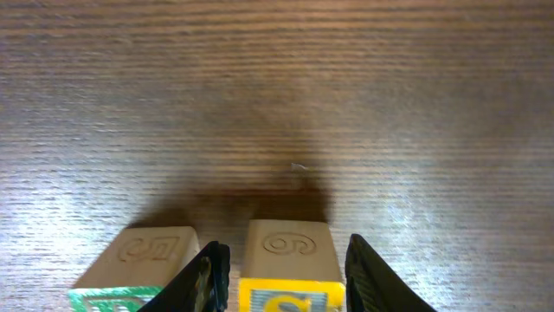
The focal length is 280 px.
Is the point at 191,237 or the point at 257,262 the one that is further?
the point at 191,237

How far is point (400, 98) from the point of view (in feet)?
0.305

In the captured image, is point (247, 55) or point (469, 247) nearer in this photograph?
point (247, 55)

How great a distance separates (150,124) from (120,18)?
3.4 centimetres

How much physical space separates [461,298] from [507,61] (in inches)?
3.77

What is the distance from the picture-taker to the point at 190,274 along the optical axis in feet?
0.227

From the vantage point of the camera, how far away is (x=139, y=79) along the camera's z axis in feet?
0.307

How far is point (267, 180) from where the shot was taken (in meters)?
0.104

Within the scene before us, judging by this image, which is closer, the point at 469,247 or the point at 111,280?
the point at 111,280

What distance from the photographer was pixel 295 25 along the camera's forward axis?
8.7cm

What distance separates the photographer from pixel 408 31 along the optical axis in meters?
0.087

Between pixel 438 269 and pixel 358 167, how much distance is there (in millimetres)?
57

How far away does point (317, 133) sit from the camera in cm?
9.7

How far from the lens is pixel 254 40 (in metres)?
0.089

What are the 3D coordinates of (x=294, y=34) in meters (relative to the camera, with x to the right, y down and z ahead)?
(0.005, -0.038, 0.088)

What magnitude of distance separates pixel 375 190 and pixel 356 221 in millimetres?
14

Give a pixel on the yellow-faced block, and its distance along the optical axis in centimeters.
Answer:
(288,259), 8.2 centimeters

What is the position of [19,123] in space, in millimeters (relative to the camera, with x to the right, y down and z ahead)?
(-92, -12, 100)
